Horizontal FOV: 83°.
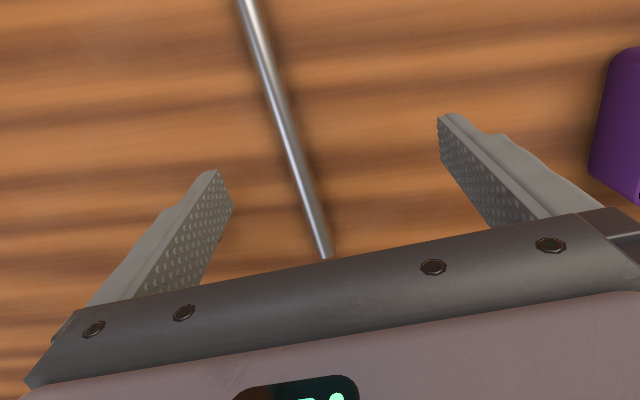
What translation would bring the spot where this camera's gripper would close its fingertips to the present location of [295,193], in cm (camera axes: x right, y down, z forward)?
(-2.3, 1.3, 9.7)

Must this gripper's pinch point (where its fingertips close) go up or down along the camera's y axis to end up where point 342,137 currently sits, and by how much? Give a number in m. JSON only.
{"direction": "up", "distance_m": 0.027}

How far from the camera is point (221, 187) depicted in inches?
7.24

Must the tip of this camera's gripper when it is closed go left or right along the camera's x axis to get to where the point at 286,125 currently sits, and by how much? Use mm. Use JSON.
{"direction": "left", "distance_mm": 27}

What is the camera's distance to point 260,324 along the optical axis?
6.6cm

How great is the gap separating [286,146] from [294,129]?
13 mm

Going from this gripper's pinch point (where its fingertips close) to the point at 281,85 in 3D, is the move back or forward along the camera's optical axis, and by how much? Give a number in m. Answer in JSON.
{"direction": "forward", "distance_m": 0.046}

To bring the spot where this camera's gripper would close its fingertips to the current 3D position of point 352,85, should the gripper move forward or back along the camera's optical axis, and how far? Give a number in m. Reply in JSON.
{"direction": "forward", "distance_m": 0.058}

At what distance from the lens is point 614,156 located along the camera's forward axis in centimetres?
23.5

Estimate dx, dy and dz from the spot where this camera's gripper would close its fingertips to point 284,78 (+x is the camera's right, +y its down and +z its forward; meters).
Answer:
(-0.028, -0.063, 0.057)

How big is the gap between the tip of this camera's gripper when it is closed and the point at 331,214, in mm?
109

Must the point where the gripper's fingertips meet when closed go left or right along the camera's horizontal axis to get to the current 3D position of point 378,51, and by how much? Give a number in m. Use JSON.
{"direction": "right", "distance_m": 0.033}

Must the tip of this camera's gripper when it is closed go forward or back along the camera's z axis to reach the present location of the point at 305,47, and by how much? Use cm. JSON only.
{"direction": "forward", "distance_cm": 4.8}

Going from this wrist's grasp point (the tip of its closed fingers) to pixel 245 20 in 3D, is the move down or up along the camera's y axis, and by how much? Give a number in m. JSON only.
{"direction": "up", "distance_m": 0.087}

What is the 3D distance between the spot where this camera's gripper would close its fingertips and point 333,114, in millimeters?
80

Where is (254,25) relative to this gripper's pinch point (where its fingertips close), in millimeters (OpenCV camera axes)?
(-43, -85, 28)

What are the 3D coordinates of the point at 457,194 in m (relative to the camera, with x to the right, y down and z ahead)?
(0.106, -0.004, 0.280)

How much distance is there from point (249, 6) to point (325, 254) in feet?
0.59

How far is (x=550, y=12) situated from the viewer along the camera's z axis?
8.71 inches
